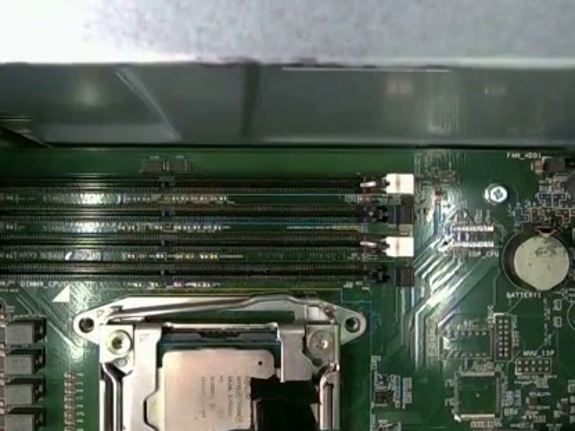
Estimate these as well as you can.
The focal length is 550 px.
- measured distance the spot at pixel [243, 302] to the cpu seen at [209, 392]: 32mm
- the cpu seen at [209, 392] depth from viewpoint: 188mm
- camera depth of the spot at pixel [409, 186]: 182mm
- the spot at pixel [243, 302]/the spot at pixel [320, 129] closer to camera: the spot at pixel [320, 129]
